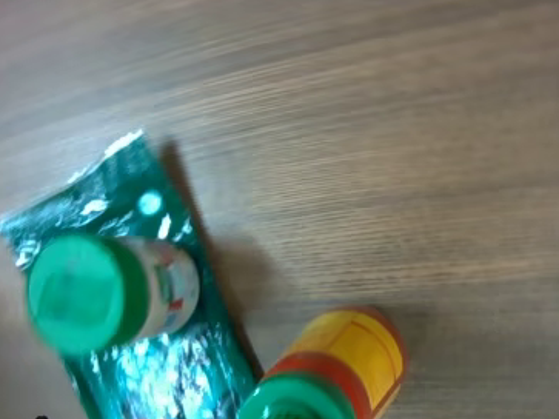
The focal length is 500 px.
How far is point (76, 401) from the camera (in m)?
0.377
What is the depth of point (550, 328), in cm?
28.4
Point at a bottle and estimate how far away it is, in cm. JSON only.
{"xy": [111, 296], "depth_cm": 25.7}
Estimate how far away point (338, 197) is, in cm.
31.6
